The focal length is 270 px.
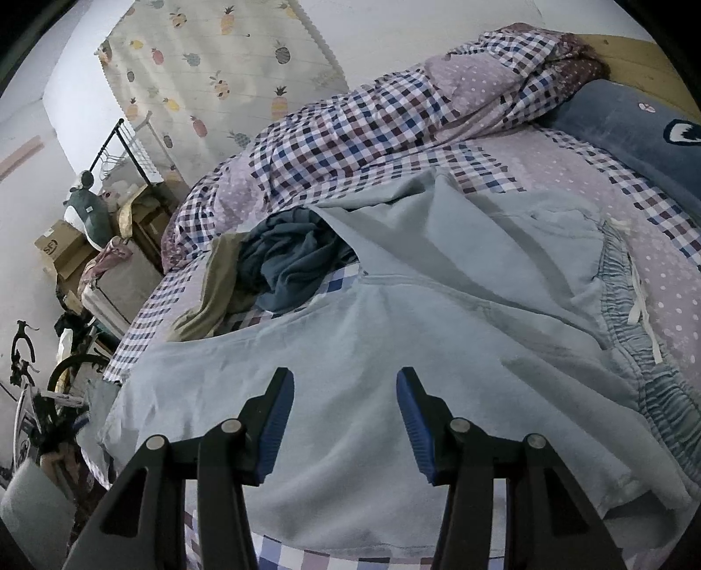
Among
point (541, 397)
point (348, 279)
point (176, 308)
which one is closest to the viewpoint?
point (541, 397)

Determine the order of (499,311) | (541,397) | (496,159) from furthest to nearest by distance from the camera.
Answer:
1. (496,159)
2. (499,311)
3. (541,397)

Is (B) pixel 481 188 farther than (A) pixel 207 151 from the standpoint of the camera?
No

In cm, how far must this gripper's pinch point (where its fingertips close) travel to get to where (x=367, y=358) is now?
12.8

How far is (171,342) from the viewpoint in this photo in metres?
0.395

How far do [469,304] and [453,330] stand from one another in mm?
32

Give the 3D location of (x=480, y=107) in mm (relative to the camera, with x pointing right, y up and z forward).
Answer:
(382, 556, 544)

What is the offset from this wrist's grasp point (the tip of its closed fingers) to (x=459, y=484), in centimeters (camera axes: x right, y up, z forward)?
(2.8, -1.1, -7.5)

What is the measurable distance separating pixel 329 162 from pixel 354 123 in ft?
0.477

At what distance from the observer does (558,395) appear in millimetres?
147

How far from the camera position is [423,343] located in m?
0.235

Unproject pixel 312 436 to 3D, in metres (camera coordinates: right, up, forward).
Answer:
(-0.032, -0.128, 0.237)

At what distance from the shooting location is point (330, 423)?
9.26 inches

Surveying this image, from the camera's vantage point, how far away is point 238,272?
476 mm

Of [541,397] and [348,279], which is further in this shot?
[348,279]

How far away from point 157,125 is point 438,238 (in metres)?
1.675

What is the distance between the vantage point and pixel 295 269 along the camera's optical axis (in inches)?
16.49

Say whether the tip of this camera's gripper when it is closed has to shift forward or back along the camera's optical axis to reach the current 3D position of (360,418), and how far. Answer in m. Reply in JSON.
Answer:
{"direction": "forward", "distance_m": 0.097}

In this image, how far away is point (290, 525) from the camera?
17.8 cm

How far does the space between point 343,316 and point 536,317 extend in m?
0.207

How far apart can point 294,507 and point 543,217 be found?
45.5 centimetres

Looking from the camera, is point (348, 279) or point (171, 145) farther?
point (171, 145)

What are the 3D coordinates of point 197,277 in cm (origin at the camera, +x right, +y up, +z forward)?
(-48.8, 8.6, 78.6)

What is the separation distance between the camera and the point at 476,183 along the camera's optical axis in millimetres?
461

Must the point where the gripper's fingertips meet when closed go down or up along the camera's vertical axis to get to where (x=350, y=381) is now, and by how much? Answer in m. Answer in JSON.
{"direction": "down", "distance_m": 0.038}

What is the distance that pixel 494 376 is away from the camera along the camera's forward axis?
7.17 inches

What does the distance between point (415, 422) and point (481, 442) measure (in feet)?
0.091
